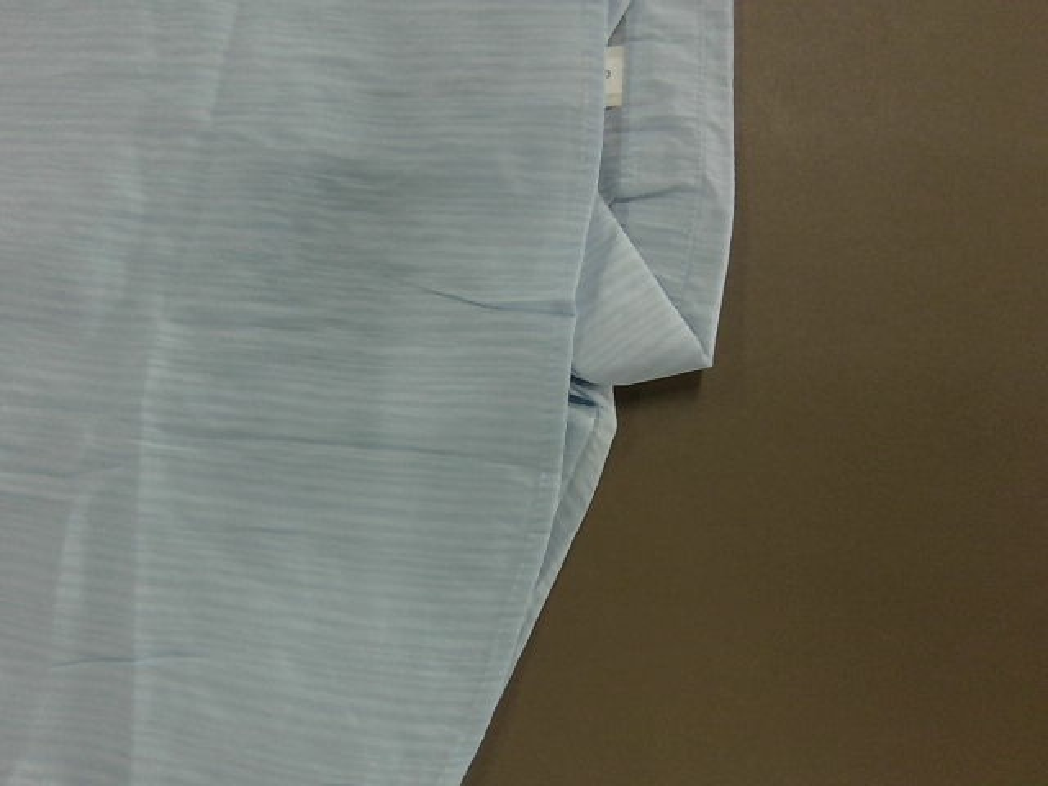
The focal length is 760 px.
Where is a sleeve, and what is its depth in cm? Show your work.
Pixel: (652, 274)
Endpoints: (599, 184), (733, 199)
Apparent size = √((733 − 599)² + (199 − 184)²) = 135 px
Real size ≈ 4.8 cm
Distance = focal length × real size / apparent size = 760 × 4.8 / 135 = 27.0 cm
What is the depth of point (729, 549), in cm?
25.7
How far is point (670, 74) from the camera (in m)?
0.281
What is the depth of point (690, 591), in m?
0.256
